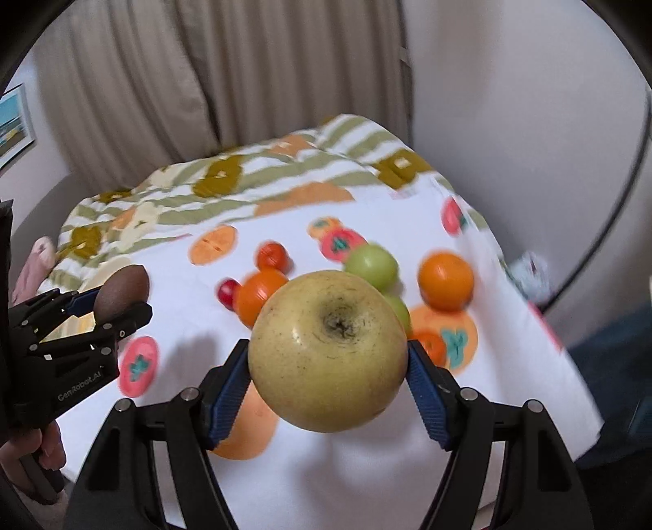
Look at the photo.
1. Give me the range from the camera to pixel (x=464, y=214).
Approx. 26.7 cm.
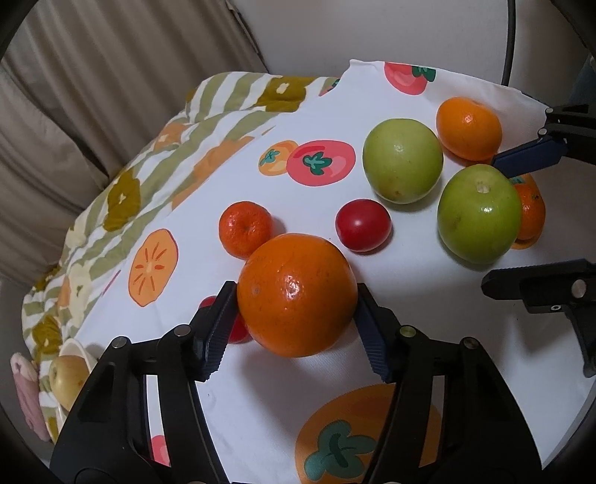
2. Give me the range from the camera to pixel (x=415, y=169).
Approx. 11.3 cm.
